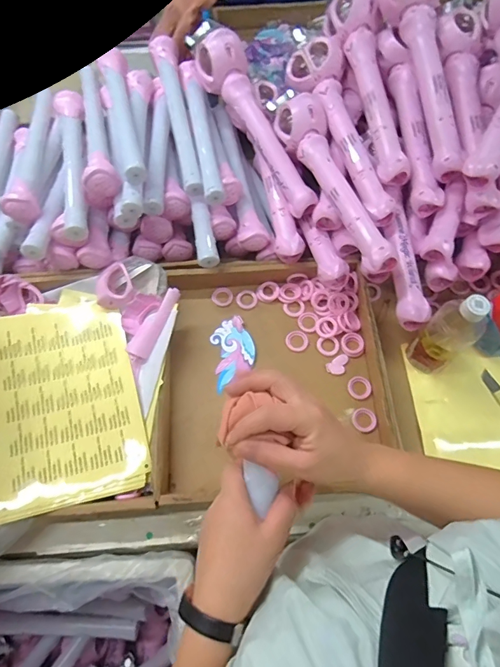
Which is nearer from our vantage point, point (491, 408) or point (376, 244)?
point (376, 244)

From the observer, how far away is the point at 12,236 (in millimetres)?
685

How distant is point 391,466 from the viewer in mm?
358

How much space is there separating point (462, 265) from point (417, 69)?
1.020 feet

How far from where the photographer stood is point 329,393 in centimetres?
67.2

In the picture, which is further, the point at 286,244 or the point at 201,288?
the point at 201,288

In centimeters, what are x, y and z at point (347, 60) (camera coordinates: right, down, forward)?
(16.4, -45.8, 68.9)

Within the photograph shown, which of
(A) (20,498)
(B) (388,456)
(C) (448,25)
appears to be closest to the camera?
(B) (388,456)

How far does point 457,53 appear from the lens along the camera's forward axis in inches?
25.21

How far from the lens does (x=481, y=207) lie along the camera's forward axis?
24.08 inches

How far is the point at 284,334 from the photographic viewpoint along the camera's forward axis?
0.71 meters

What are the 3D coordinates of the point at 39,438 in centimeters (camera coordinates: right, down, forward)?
(-30.6, 15.3, 59.8)

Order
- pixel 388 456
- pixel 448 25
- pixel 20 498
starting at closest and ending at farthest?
pixel 388 456, pixel 20 498, pixel 448 25

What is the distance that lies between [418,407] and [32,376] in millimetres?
606

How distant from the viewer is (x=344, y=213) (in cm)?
61.9

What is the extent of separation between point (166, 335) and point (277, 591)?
43.0 cm

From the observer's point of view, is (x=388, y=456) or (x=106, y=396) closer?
(x=388, y=456)

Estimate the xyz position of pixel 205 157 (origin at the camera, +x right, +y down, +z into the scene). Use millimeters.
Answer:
(-73, -289, 676)

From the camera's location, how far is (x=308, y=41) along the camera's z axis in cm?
68.8

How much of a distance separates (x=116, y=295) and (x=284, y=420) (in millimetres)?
430

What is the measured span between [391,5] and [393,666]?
806mm

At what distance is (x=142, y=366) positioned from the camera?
65.2 cm

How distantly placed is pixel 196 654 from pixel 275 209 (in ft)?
1.99
